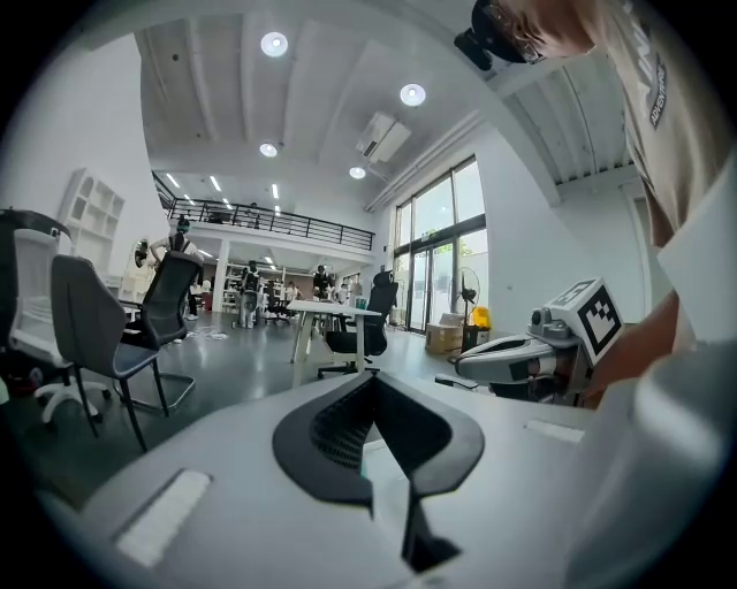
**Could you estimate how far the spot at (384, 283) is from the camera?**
1.70 meters

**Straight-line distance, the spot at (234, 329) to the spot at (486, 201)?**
5.24 meters

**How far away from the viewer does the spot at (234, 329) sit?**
2.71 meters

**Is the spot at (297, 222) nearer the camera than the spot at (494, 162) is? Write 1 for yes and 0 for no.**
0

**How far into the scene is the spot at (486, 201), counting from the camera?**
2.65 meters

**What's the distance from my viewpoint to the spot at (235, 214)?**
4.45 meters

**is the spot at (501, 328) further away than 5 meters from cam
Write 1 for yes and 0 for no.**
0

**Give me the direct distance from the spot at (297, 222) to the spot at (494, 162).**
5.71 meters

